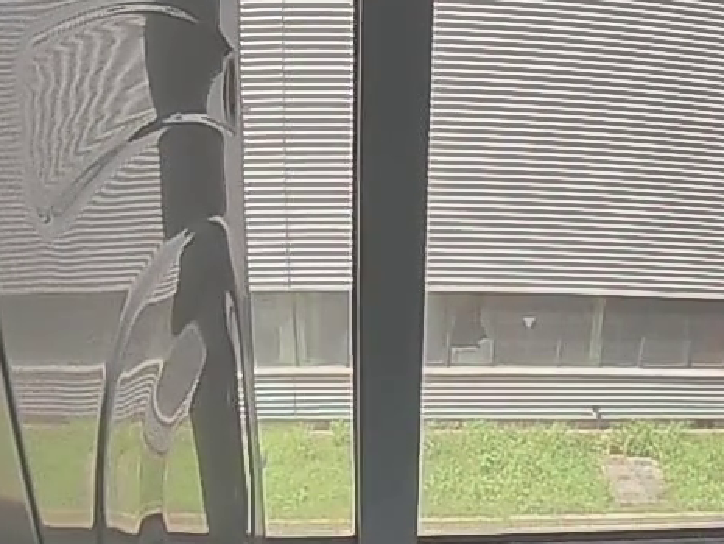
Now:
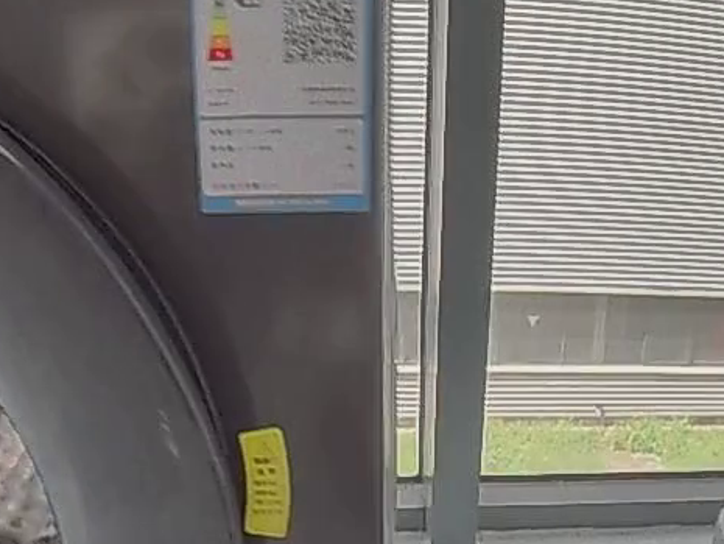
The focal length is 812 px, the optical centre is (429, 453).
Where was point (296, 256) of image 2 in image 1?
out of view
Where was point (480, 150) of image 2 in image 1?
[406, 164]
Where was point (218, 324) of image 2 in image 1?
out of view
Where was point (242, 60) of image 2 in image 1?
out of view
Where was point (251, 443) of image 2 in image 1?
out of view
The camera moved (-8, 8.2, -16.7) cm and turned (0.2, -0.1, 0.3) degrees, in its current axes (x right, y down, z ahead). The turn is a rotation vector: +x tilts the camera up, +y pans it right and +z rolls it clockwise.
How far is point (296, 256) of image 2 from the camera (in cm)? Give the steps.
In image 1: out of view, so can't triangulate
Estimated depth ≈ 31.4 cm
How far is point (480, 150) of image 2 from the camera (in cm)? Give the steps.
In image 1: (406, 164)
Lens distortion: too large to triangulate
Estimated depth ≈ 90.0 cm
